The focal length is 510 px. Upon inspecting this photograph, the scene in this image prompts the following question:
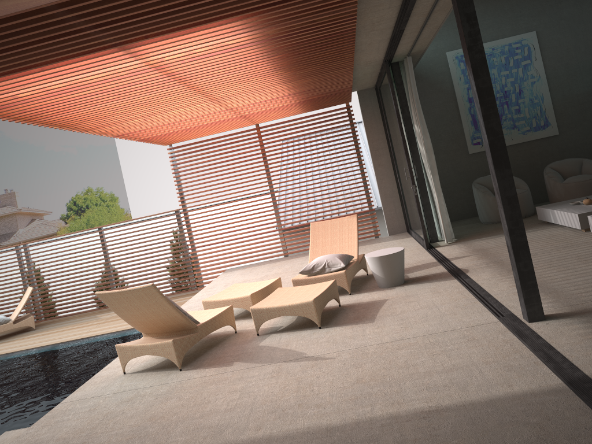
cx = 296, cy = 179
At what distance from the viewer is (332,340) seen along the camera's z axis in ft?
14.7

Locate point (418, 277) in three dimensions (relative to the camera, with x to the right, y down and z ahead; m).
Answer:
(1.46, 1.17, 6.08)

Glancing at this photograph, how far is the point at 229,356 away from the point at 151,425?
3.98ft

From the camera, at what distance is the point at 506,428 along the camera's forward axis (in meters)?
2.52

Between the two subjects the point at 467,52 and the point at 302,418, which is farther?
the point at 467,52

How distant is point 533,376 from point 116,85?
176 inches

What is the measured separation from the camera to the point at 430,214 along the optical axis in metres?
8.14

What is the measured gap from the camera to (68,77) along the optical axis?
459 centimetres

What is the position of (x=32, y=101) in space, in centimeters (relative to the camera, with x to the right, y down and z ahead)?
(-263, -78, 510)

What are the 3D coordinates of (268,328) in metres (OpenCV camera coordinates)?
(-0.28, 1.55, 5.30)

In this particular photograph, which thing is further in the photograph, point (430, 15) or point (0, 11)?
point (430, 15)

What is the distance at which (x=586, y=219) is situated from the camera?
21.1ft

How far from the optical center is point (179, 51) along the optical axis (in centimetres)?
459

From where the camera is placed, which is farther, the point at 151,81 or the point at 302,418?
the point at 151,81

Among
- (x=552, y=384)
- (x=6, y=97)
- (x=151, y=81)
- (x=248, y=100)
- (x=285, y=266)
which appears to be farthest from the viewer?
(x=285, y=266)

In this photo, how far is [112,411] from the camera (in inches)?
154

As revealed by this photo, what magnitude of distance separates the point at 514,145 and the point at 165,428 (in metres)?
8.65

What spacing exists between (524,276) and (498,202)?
0.57 m

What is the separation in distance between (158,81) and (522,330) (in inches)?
163

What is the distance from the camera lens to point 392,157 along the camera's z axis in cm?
1019

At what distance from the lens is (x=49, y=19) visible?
10.8ft

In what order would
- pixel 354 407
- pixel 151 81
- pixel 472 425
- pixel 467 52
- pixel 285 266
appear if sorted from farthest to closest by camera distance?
pixel 285 266 > pixel 151 81 > pixel 467 52 > pixel 354 407 > pixel 472 425

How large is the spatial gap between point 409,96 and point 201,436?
21.3 ft
